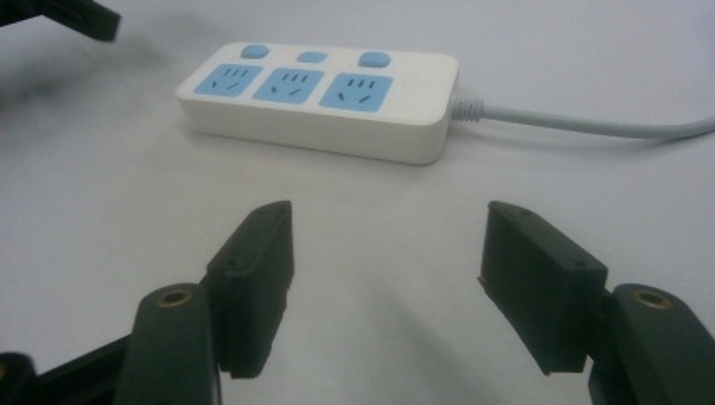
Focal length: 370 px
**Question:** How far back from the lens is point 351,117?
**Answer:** 19.2 cm.

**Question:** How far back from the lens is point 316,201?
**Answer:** 19.6 cm.

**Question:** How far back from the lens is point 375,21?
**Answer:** 32.3 cm.

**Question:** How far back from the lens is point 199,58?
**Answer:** 31.2 cm.

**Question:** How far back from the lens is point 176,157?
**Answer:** 23.1 cm.

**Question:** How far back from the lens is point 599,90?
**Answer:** 23.2 cm.

